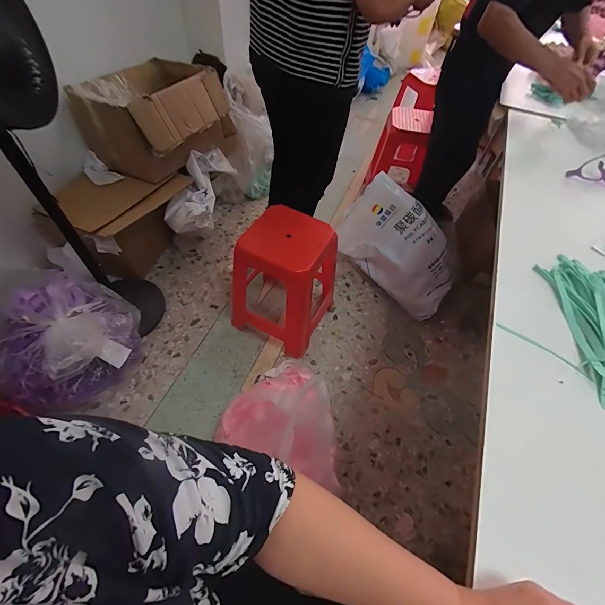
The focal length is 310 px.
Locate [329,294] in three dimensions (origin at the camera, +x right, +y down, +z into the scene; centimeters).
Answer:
(11.5, -3.3, 132.6)

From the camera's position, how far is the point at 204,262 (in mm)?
1578

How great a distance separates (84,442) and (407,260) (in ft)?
4.470

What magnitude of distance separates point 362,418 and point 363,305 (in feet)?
1.771

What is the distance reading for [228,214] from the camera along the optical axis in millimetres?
1800

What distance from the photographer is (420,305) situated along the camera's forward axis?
4.558ft

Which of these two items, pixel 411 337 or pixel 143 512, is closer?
pixel 143 512

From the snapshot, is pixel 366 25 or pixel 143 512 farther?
pixel 366 25

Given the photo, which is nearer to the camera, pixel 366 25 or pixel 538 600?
pixel 538 600

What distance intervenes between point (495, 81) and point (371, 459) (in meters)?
1.524

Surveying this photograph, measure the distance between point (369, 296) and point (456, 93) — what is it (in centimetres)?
94.9

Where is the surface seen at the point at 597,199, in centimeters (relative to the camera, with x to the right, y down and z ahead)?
(75.1, -26.3, 78.6)

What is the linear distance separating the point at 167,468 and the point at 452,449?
1.095 meters

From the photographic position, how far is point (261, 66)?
107.8cm

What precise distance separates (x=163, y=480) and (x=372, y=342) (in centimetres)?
120.8

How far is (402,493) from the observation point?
101.3 centimetres

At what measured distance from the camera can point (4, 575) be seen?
0.147 meters

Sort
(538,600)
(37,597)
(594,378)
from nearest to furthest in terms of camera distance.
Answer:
(37,597) → (538,600) → (594,378)

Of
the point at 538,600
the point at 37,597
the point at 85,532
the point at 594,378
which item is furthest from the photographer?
the point at 594,378

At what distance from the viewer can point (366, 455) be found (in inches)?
42.09

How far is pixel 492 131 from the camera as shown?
2.212m

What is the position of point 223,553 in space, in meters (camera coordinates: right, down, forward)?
(-0.068, 0.217, 0.266)

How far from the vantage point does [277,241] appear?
103.9 centimetres
